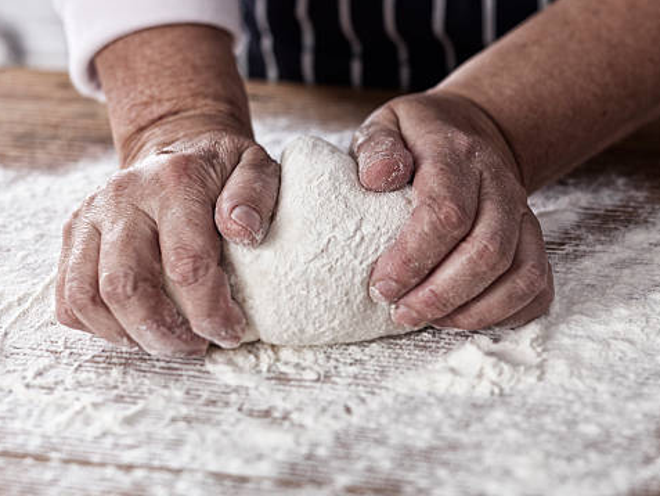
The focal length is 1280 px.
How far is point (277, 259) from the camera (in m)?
0.688
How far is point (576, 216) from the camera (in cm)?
82.7
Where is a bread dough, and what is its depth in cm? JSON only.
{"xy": [318, 254], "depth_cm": 68.9}
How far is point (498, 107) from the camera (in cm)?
80.1
